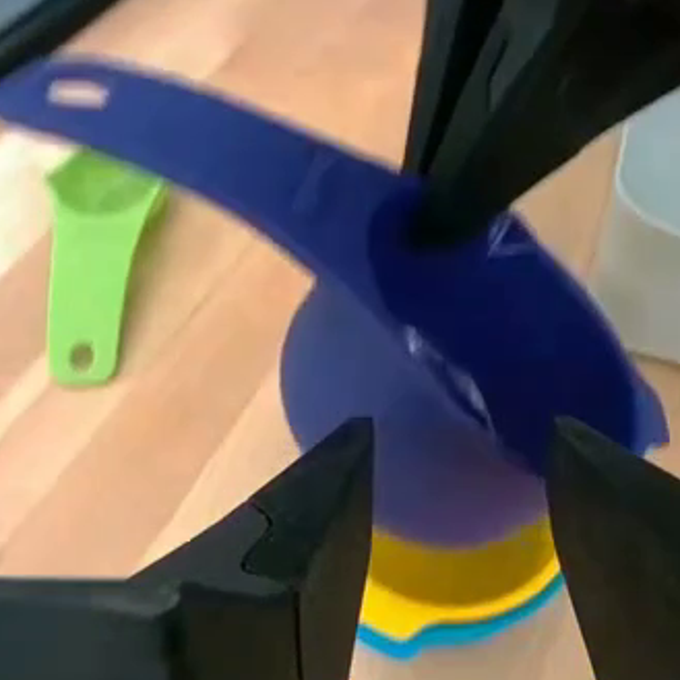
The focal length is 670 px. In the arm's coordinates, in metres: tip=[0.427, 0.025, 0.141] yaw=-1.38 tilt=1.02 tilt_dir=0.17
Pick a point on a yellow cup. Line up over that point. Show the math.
Yellow cup: at (443, 567)
Spot straight below the gripper: (439, 518)
Offset right in the image ≈ 0.005 m
Offset up in the image ≈ 0.007 m (measured in the arm's xy plane; from this camera angle, the point appears below the landing spot)
Image right, in the arm's axes = (cos(yaw), sin(yaw)) = (cos(-1.38), sin(-1.38)) = (0.190, -0.982)
Image up, in the arm's axes = (-sin(yaw), cos(yaw)) = (0.982, 0.190)
Move = offset right × image right + offset up × image up = 0.005 × (0.190, -0.982) + 0.007 × (0.982, 0.190) = (0.008, -0.004) m
New position = tip + move = (0.427, 0.025) + (0.008, -0.004) = (0.435, 0.021) m
Distance to move = √(0.008² + (-0.004)²) = 0.009 m
Lined up before moving (within 0.02 m)? 0.009 < 0.02, so yes
